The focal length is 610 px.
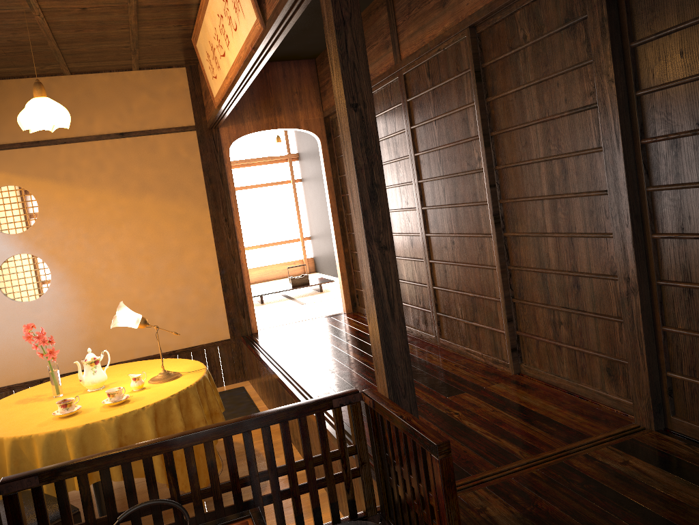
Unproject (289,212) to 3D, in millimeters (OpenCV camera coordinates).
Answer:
(-1448, -792, 14673)

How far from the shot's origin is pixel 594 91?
265 cm

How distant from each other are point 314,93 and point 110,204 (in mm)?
2218

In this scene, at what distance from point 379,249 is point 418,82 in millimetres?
2288

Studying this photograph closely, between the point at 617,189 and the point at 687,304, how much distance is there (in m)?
0.53

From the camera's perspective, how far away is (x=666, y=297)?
246 cm

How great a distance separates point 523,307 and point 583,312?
0.52 m

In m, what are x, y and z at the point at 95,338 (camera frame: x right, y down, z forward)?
(-2.28, 0.84, 5.45)

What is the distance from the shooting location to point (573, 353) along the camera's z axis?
309cm

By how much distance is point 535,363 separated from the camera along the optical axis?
3.42 m

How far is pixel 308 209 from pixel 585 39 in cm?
778

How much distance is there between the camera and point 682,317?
2.40 meters

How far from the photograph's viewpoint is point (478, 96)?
3.41m

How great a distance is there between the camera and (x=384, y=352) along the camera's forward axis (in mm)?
2141

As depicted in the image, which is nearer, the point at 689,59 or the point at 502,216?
the point at 689,59

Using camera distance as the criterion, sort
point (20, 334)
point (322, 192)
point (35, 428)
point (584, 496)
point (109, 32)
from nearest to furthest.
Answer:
1. point (584, 496)
2. point (35, 428)
3. point (109, 32)
4. point (20, 334)
5. point (322, 192)

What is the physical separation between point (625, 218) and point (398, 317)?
43.0 inches

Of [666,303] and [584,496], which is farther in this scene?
[666,303]

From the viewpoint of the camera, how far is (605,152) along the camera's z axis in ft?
8.35

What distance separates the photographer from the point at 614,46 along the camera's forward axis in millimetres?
2434

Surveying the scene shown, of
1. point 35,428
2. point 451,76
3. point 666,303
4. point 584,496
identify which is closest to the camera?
point 584,496

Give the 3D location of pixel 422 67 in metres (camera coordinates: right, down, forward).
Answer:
(0.49, -1.17, 4.00)
